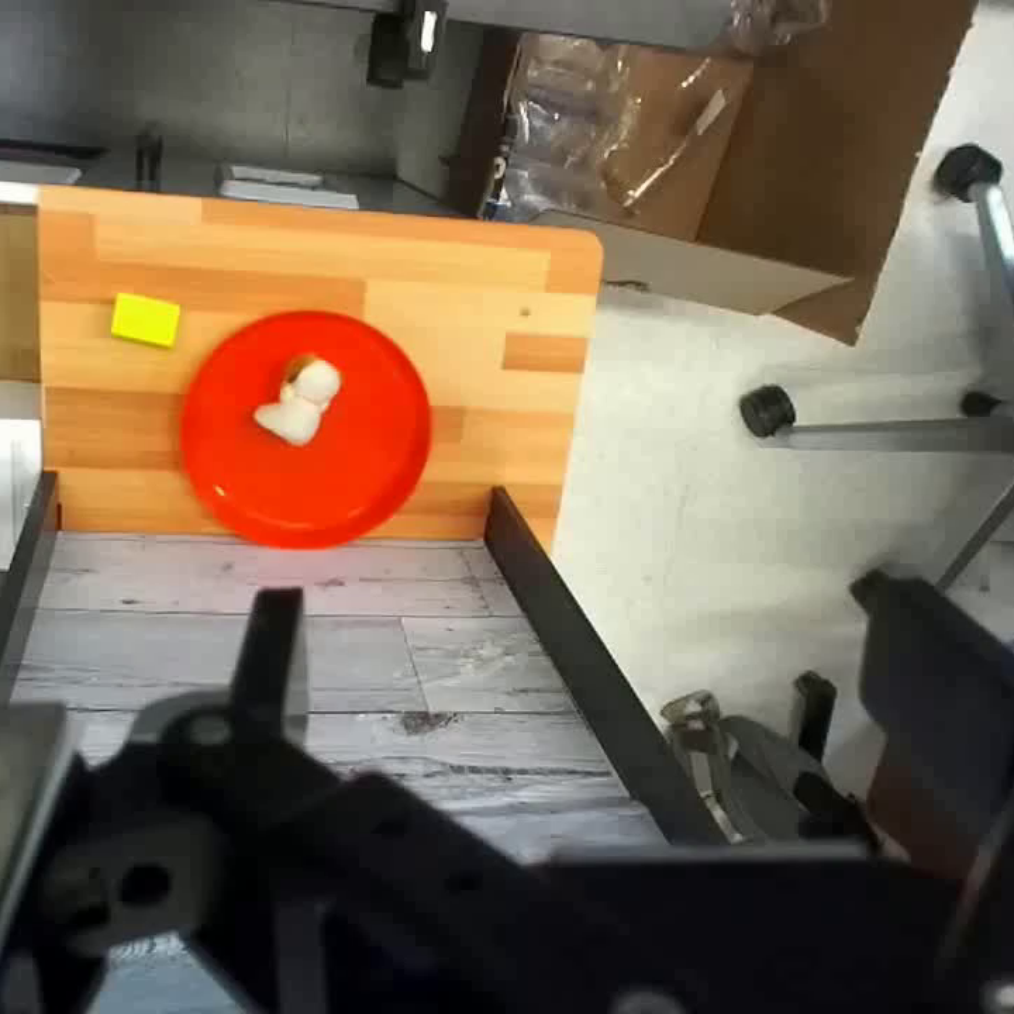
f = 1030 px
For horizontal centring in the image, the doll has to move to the right.
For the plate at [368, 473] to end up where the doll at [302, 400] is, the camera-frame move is 1.7 inches to the left, 1.9 inches up and 2.3 inches back.
